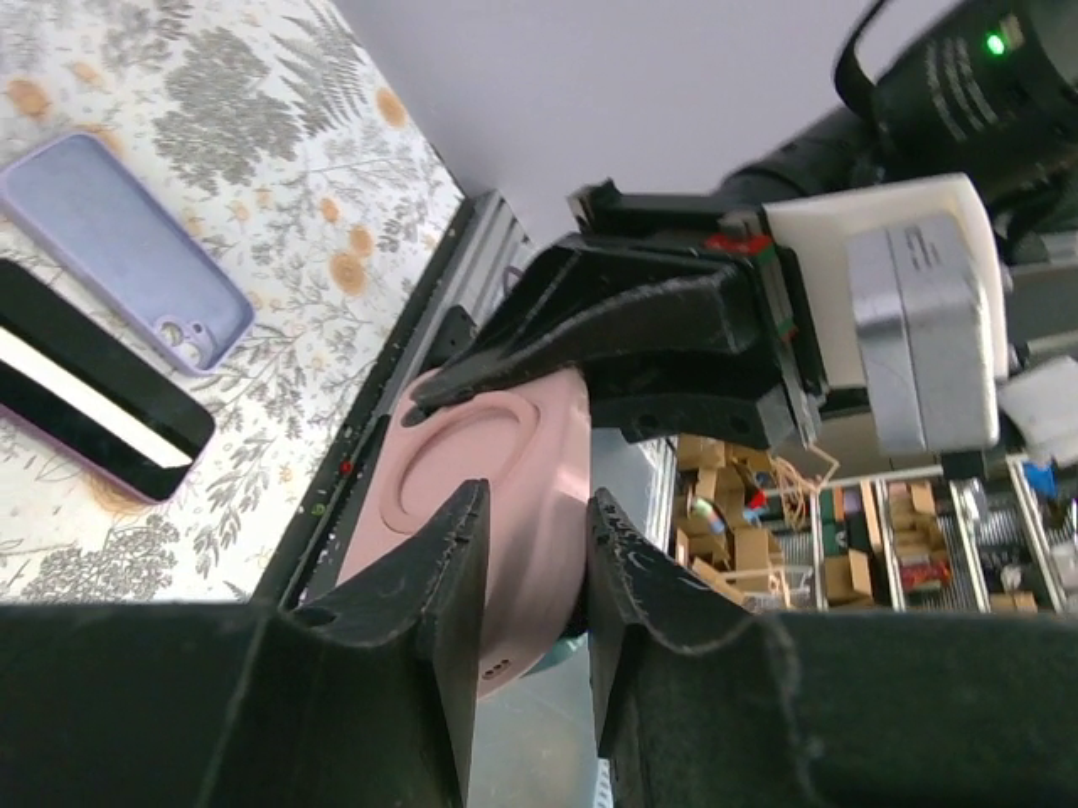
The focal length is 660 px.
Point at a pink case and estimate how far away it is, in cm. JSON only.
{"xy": [522, 438], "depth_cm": 19.2}
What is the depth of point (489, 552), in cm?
14.1
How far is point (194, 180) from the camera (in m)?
0.46
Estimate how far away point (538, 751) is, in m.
0.66
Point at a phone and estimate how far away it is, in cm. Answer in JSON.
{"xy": [76, 388], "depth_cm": 35.8}
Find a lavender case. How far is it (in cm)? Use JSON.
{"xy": [69, 192], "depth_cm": 38.0}
